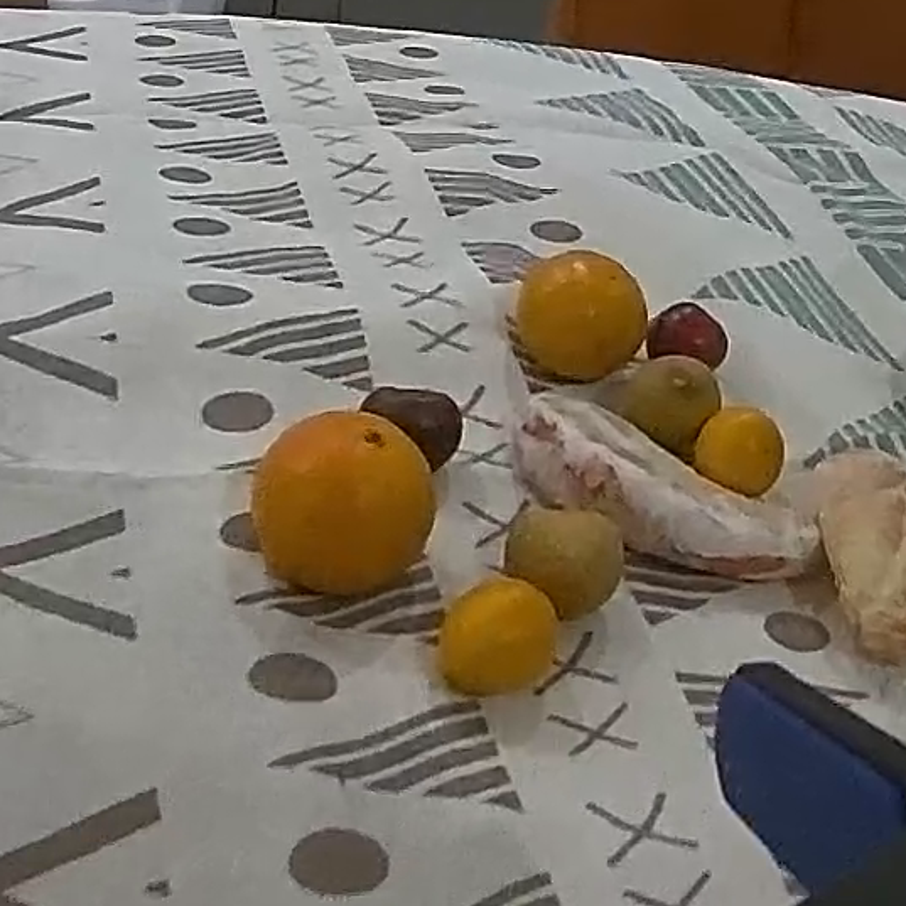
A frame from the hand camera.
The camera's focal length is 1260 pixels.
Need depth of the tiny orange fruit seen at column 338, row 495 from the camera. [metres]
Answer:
The depth is 0.273 m.
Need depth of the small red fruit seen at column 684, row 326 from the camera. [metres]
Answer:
The depth is 0.372 m.
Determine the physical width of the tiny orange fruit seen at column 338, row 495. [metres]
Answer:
Around 0.041 m across.
